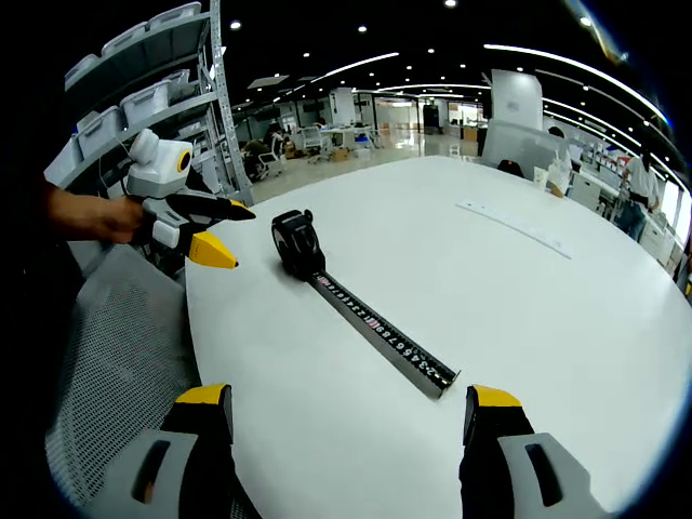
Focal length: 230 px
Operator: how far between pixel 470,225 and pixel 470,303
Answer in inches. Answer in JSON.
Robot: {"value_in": 8.2}
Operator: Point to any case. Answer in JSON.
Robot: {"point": [297, 241]}
